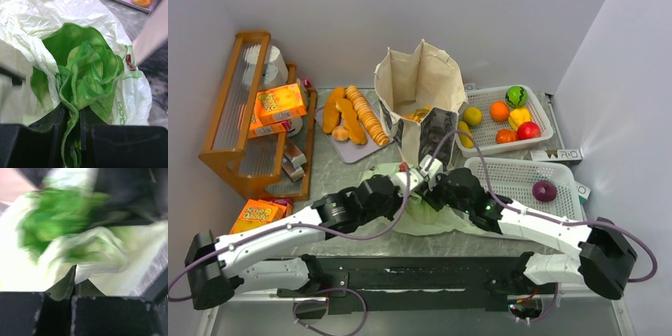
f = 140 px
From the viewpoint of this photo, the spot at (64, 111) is 10.3 cm away.
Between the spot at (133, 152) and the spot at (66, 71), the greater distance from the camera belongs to the spot at (66, 71).
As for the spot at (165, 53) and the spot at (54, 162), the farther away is the spot at (165, 53).
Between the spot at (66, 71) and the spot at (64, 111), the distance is 3.4 cm.
